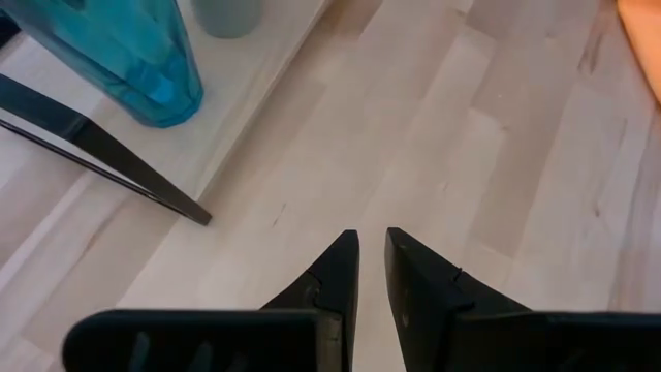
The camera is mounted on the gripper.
Find out if pixel (63, 270) is farther than 66 centimetres from the camera
Answer yes or no.
No.
Depth to pixel (93, 42), please. Say it as you would aloud.
Eighteen centimetres.
Pixel (337, 288) — depth? Say it as you would aloud.
Seven centimetres.
Could you check if pixel (525, 128) is closer to the camera than 49 centimetres? Answer yes or no.
Yes.
Between pixel (93, 42) and pixel (337, 288), how far is it? Say it as you would aloud.
Twenty centimetres.
So how far away from us is pixel (639, 255) in this picture? Say it as you would aloud.
Thirty-three centimetres.
